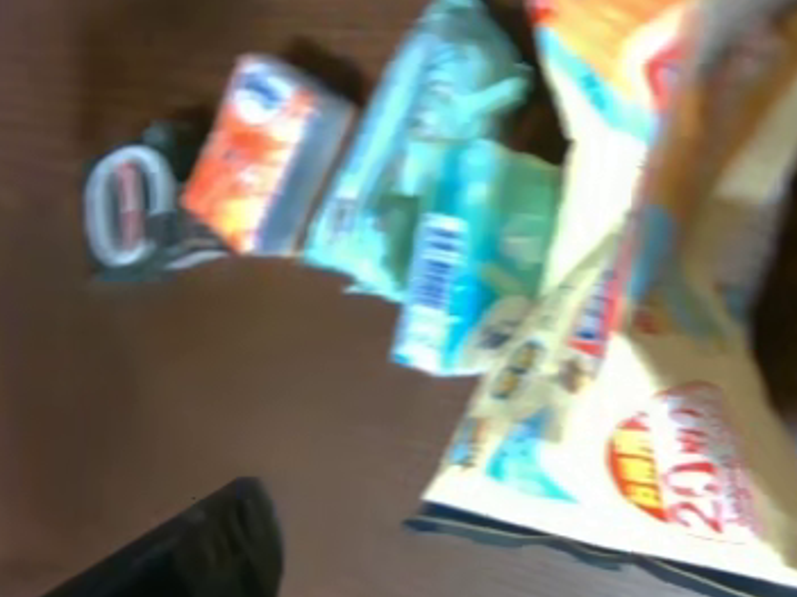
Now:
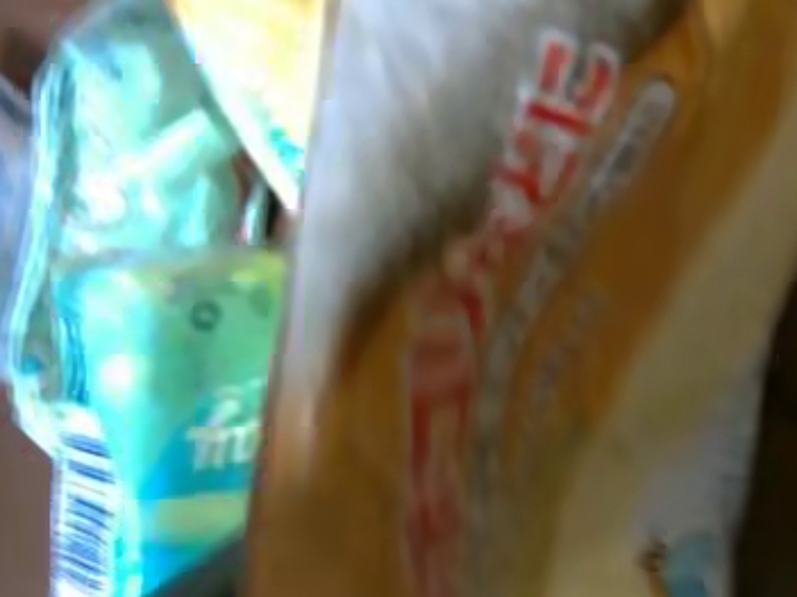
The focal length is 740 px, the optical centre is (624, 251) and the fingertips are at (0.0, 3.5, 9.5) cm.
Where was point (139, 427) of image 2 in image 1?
[482, 220]
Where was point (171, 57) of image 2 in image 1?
[494, 54]
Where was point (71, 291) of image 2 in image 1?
[456, 153]
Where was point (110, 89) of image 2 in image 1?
[457, 65]
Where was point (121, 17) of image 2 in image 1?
[462, 32]
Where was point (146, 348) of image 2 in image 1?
[493, 182]
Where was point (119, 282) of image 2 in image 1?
[482, 149]
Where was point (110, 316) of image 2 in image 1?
[480, 162]
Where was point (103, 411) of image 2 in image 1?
[463, 211]
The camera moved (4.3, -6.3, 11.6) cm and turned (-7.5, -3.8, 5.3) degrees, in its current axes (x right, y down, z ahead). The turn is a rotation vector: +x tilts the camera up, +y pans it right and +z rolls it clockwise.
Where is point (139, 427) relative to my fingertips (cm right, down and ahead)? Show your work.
Same point in image 1: (482, 220)
Lens distortion: small
Corrected for the turn = (482, 220) rotated by (7.5, 3.8, -5.3) degrees = (524, 134)
Shift in x = 524 − 139 = 385 px
Pixels from centre = 524 − 624 = -100 px
Depth = (focal length × move right − pixels from centre × move ahead) / shift = (740 × 4.3 − (-100) × 11.6) / 385 = (3182 − (-1160)) / 385 = 4342 / 385 = 11.3 cm
Right of the camera = (x − centre x) × depth / focal length = (139 − 624) × 11.3 / 740 = -7.4 cm
Down from the camera = (y − centre y) × depth / focal length = (427 − 251) × 11.3 / 740 = 2.7 cm
Offset = (right, down, depth) − fingertips = (-7.4, 2.7, 11.3) − (0.0, 3.5, 9.5) = (-7.4, -0.8, 1.8) cm
Is that point where the fingertips would close? no
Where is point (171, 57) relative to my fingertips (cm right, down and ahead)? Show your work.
Same point in image 1: (494, 54)
Lens distortion: small
Corrected for the turn = (494, 54) rotated by (7.5, 3.8, -5.3) degrees = (517, -40)
Shift in x = 517 − 171 = 346 px
Pixels from centre = 517 − 624 = -107 px
Depth = (focal length × move right − pixels from centre × move ahead) / shift = (740 × 4.3 − (-107) × 11.6) / 346 = (3182 − (-1241.2)) / 346 = 4423.2 / 346 = 12.8 cm
Right of the camera = (x − centre x) × depth / focal length = (171 − 624) × 12.8 / 740 = -7.8 cm
Down from the camera = (y − centre y) × depth / focal length = (57 − 251) × 12.8 / 740 = -3.4 cm
Offset = (right, down, depth) − fingertips = (-7.8, -3.4, 12.8) − (0.0, 3.5, 9.5) = (-7.8, -6.9, 3.3) cm
Is that point where the fingertips would close? no
